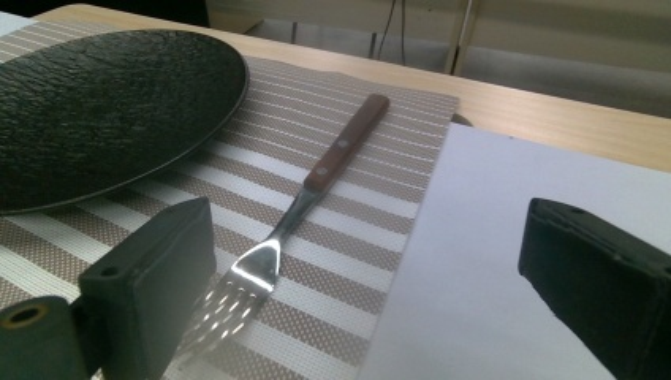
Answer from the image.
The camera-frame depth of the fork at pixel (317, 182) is 0.188 m.
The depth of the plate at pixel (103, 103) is 0.249 m.
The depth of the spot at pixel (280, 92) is 0.265 m.
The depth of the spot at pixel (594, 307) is 0.072 m.
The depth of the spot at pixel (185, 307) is 0.076 m.
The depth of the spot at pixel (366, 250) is 0.167 m.
